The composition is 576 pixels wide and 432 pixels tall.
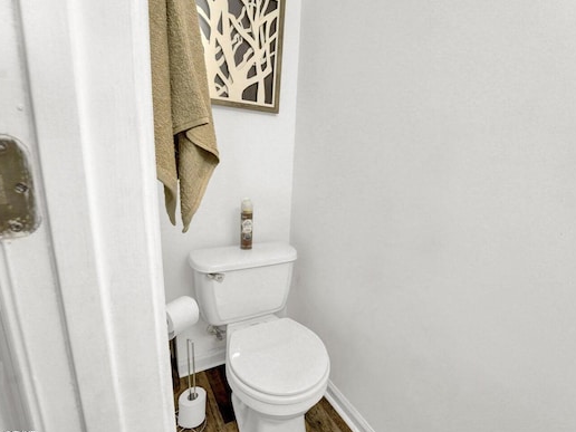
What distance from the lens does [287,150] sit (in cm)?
147

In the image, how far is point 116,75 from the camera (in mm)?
230

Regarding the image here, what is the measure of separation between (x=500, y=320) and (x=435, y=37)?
0.78 meters

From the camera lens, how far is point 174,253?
4.42 feet

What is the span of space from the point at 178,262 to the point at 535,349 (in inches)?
51.1

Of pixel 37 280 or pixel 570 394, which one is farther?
pixel 570 394

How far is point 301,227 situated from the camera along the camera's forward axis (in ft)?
4.78

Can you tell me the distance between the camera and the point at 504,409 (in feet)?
2.25

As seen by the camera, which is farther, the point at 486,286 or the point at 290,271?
the point at 290,271

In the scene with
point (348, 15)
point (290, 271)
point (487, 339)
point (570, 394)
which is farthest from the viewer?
point (290, 271)

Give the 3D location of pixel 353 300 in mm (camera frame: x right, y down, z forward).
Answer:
(268, 342, 1149)

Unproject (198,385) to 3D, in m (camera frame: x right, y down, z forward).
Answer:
(-0.42, 0.82, 1.44)

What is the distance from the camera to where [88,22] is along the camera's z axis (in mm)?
217

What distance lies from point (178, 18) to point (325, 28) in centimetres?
92

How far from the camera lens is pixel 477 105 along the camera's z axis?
70 cm

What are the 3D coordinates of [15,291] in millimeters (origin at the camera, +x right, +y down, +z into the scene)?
(-202, 57, 238)

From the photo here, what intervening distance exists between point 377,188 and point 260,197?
2.10ft

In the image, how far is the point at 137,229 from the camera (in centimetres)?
26

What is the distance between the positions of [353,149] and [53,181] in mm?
997

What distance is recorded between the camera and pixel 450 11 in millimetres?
747

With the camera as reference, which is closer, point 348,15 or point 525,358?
point 525,358

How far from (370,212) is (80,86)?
94cm

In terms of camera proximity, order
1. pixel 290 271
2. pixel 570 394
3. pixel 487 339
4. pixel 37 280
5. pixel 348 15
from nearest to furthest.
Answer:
pixel 37 280 < pixel 570 394 < pixel 487 339 < pixel 348 15 < pixel 290 271
